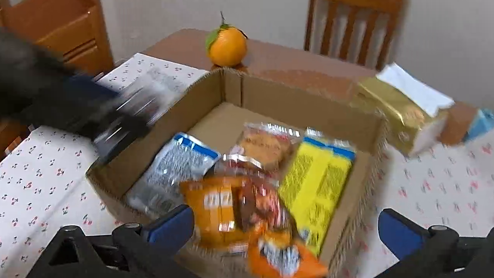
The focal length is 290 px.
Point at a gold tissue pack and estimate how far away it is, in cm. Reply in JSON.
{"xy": [407, 114], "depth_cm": 37.9}
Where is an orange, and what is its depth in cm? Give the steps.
Position in the image: (227, 48)
Edges: (212, 61), (240, 31)
Span in pixels = √((240 − 212)² + (61 − 31)²) = 41 px
Actual span ≈ 7.9 cm
Depth = focal length × actual span ÷ span in pixels = 290 × 7.9 ÷ 41 = 55.9 cm
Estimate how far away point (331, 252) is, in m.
0.27
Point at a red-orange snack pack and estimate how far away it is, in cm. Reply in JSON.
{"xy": [259, 202], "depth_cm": 27.6}
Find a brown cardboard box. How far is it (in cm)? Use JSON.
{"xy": [228, 89], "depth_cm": 42.3}
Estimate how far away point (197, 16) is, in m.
1.43
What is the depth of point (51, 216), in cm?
27.3
